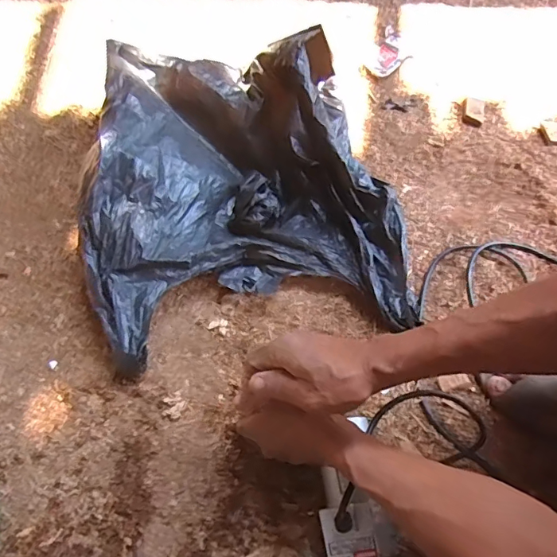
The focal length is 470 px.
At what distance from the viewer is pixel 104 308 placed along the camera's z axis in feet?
1.859

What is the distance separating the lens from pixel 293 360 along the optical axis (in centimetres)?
42.2

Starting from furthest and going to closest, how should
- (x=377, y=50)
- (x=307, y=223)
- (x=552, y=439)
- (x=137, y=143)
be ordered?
(x=377, y=50) → (x=307, y=223) → (x=137, y=143) → (x=552, y=439)

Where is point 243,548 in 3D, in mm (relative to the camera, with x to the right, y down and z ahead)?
(-37, 290, 509)

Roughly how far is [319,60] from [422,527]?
2.019 feet

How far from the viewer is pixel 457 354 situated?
1.248ft

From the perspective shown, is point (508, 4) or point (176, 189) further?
point (508, 4)

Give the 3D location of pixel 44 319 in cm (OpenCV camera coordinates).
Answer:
(-30.7, 5.4, 62.0)

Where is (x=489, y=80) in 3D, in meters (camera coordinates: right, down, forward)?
(0.388, -0.363, 0.871)

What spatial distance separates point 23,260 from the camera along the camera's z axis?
0.655 metres

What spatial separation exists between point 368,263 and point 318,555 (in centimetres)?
34.9

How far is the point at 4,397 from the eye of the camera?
1.862 ft

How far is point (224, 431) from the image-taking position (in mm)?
566

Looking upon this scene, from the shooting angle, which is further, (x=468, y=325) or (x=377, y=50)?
(x=377, y=50)

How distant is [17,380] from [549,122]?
91.1cm

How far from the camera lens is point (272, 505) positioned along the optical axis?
0.533 metres

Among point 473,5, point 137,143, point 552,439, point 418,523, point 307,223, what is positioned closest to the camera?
point 418,523

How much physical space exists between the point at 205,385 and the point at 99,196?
269 mm

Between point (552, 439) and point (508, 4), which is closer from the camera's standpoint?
point (552, 439)

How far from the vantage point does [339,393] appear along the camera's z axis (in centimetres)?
40.1

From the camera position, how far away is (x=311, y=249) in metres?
0.657

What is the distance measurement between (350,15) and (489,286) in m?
0.582

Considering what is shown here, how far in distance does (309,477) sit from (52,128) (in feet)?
2.147
